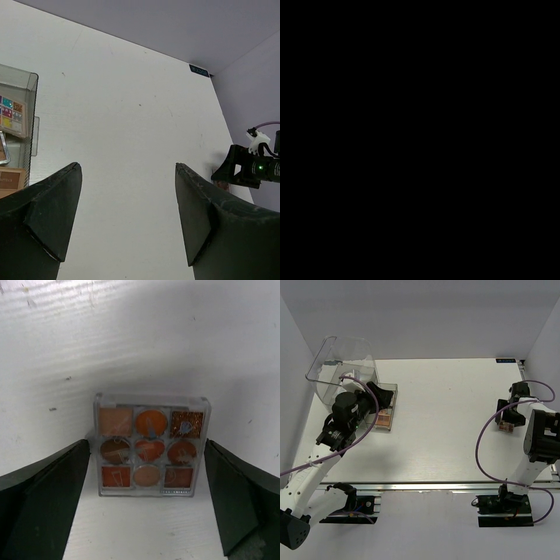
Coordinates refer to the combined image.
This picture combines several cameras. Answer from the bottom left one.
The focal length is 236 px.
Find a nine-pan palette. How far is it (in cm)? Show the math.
Pixel: (150, 446)
Edges: (94, 444), (203, 446)
Span in pixels = √((203 − 94)² + (446 − 444)²) = 109 px
True span ≈ 6.8 cm
Distance = focal length × true span ÷ span in pixels = 236 × 6.8 ÷ 109 = 14.7 cm
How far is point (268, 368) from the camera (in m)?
0.134
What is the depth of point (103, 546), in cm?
19.9
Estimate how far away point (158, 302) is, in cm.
11.5
